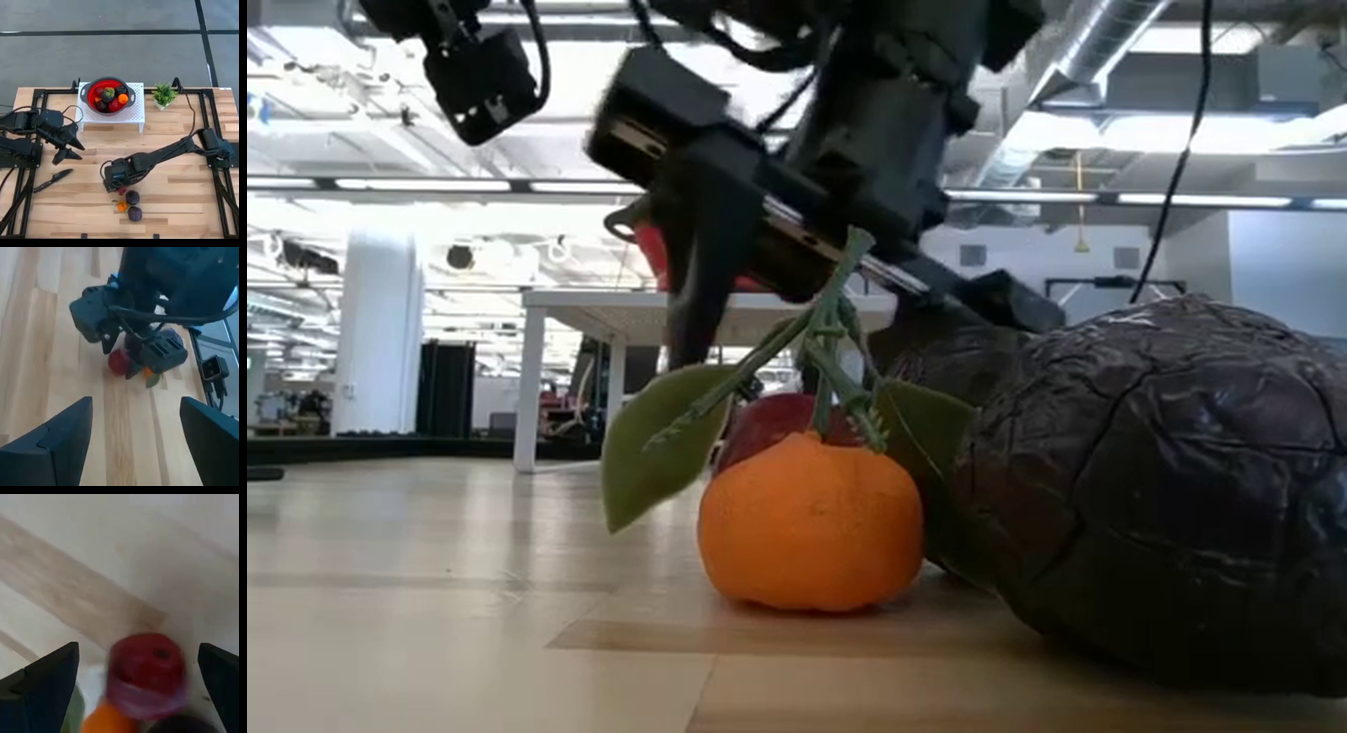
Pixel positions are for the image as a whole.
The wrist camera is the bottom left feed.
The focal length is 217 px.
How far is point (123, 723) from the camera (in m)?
0.148
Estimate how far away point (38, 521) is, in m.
0.133
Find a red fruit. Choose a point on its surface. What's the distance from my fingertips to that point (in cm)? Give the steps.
Where the fingertips would meet: at (140, 651), depth ≈ 10.9 cm
Red fruit: at (146, 670), depth ≈ 10.9 cm
Ahead = object depth − fingertip depth = 10.9 − 10.9 = 0.0 cm
Right of the fingertips ≈ 0.4 cm
Down from the fingertips ≈ 1.0 cm
Distance = √(ahead² + right² + down²) = √(0.0² + 0.4² + 1.0²) = 1.1 cm
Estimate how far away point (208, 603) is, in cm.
11.3
